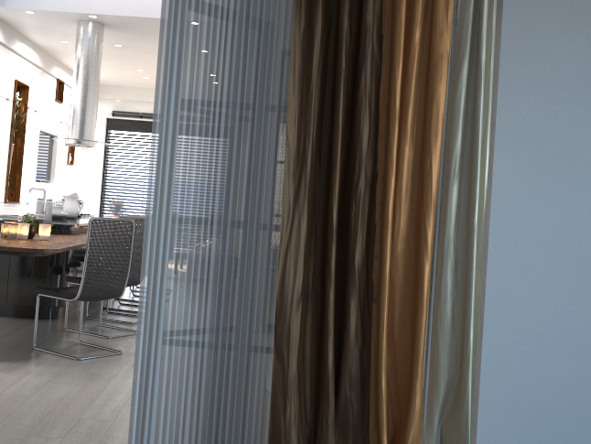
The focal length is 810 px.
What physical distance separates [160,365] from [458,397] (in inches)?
45.8

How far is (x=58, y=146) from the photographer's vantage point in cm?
1389

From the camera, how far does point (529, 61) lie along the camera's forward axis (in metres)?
3.32

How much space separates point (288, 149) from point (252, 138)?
223 millimetres

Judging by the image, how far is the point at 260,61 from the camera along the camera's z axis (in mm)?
3211

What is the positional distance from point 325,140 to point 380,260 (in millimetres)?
511

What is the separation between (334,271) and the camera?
10.3 ft

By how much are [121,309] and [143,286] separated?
17.1 feet

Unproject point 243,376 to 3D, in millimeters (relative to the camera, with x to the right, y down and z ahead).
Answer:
(-205, 606, 3228)

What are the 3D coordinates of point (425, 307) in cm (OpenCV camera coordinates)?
(49, 32, 315)

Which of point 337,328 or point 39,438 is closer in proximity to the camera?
point 337,328

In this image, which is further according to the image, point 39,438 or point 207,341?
point 39,438

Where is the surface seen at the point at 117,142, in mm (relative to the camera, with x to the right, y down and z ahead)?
(-3620, -1615, 16242)

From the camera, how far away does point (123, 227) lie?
599 cm

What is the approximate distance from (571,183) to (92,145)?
765 centimetres

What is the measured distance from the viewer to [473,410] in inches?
134

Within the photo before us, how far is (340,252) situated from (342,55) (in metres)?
0.76

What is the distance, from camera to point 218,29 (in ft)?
10.5

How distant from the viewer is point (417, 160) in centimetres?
322

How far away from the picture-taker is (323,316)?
10.3ft

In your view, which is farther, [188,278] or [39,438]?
[39,438]
